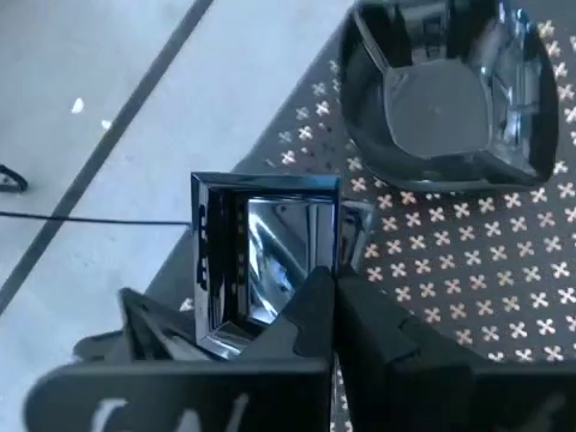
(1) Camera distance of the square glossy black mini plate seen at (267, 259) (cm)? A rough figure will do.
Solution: Maybe 15 cm.
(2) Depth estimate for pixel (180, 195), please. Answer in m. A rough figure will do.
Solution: Depth: 1.33 m.
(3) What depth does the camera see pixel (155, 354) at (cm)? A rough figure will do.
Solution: Close to 17 cm.
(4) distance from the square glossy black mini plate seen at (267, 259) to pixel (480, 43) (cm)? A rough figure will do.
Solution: I get 13 cm.
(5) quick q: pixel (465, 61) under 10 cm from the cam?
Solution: No
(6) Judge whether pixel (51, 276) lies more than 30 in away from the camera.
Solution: Yes
